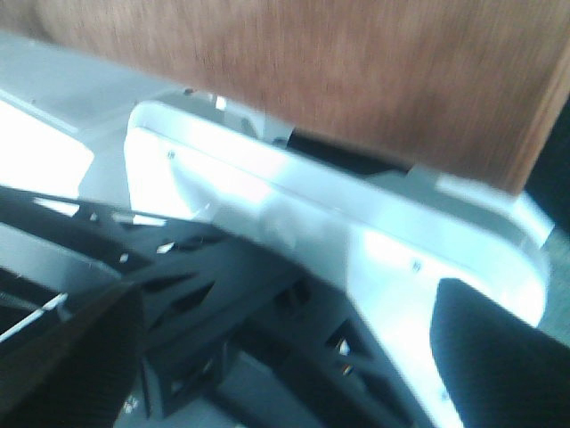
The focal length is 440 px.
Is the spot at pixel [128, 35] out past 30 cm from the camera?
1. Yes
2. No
2. No
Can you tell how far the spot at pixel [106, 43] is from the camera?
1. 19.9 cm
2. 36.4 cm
1. 19.9 cm
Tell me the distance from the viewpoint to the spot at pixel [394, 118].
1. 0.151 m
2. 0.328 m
1. 0.151 m
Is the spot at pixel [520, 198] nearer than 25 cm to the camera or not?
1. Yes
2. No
1. Yes
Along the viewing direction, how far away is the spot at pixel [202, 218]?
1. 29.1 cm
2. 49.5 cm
2. 49.5 cm
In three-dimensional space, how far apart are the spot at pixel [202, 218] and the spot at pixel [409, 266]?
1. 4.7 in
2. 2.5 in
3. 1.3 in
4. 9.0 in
4. 9.0 in
